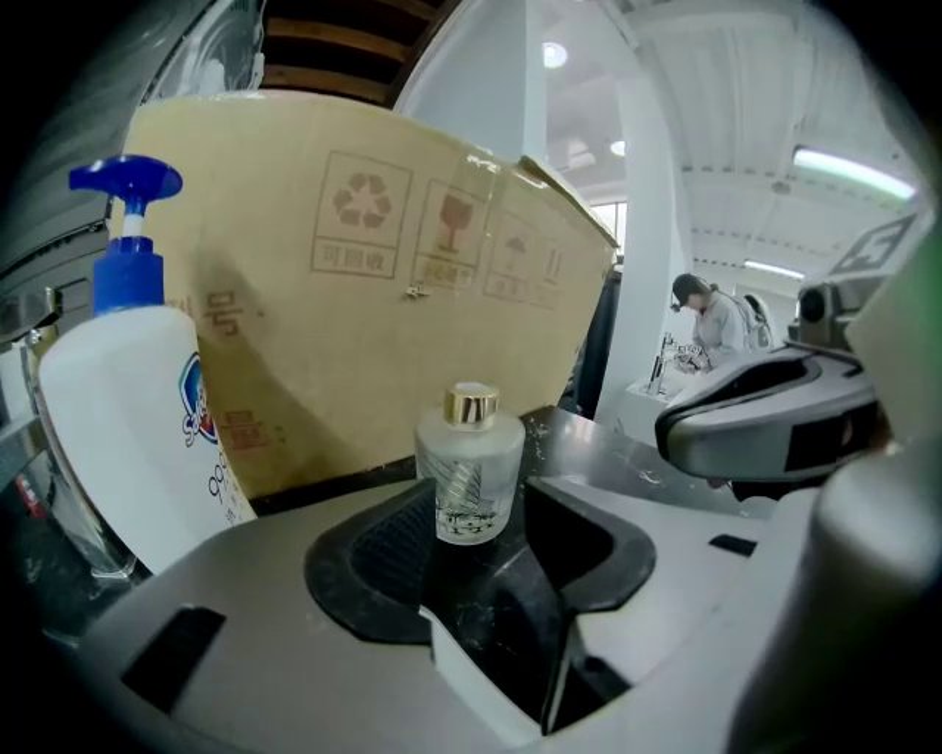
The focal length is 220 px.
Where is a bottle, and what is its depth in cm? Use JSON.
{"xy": [468, 446], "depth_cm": 10.7}
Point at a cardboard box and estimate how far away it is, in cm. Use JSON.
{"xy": [355, 259], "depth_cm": 11.1}
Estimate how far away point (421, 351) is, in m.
0.164
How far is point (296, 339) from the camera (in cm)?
11.0
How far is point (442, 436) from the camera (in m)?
0.112
